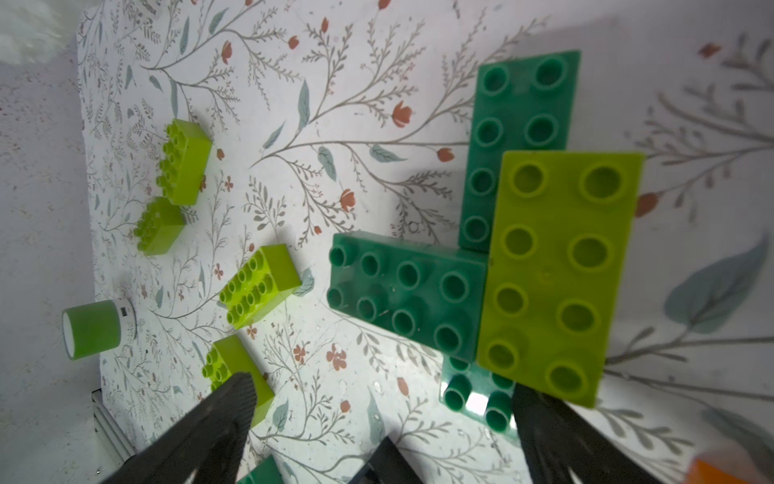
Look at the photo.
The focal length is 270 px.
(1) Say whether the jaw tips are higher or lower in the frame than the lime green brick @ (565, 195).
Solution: lower
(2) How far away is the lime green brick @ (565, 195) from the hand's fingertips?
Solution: roughly 8.0 centimetres
